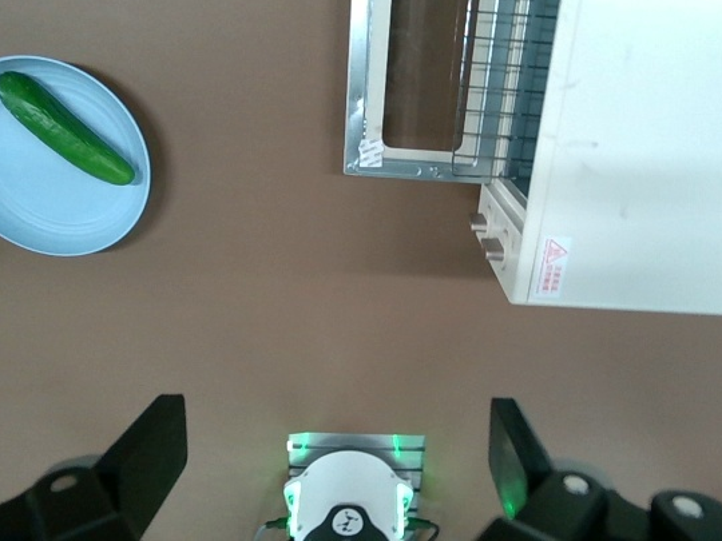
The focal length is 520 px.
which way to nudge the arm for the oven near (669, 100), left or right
right
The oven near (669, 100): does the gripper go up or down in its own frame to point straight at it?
up
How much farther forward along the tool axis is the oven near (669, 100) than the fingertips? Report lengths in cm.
24.2
